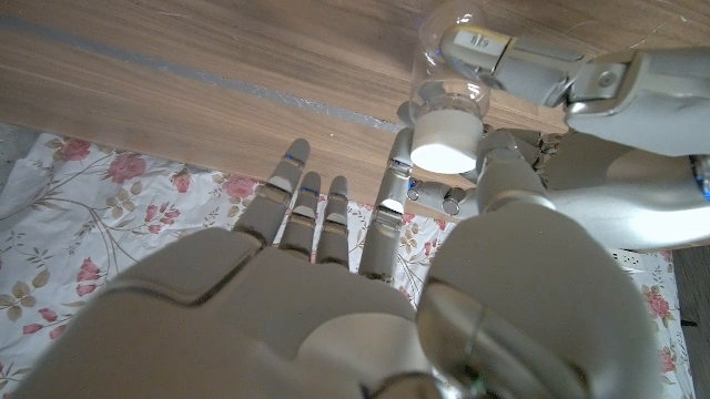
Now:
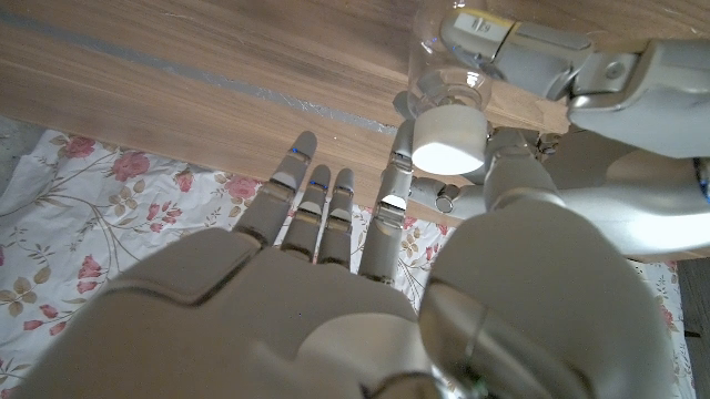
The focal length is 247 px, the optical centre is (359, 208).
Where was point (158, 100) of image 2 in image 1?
[153, 100]
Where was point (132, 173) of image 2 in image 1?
[129, 175]
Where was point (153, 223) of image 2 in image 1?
[151, 224]
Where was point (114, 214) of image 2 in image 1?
[112, 216]
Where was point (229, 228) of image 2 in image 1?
[228, 228]
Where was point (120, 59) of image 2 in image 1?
[114, 59]
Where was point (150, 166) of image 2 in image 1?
[147, 168]
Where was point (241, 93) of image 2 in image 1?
[237, 92]
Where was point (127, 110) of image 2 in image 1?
[122, 111]
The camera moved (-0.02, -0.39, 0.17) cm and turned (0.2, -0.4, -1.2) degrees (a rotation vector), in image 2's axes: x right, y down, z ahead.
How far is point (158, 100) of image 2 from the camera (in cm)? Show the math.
Match in image 1: (153, 100)
Lens distortion: small, but non-square pixels can throw off triangulation
Depth by eye: about 33.2 cm
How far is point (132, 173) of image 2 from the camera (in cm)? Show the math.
Match in image 1: (129, 175)
Lens distortion: small
Corrected for the turn = (129, 175) rotated by (-0.2, 0.4, 1.2) degrees = (133, 171)
Parallax in y = 171 - 173 = -2 px, too small to triangulate
Depth by eye: about 46.6 cm
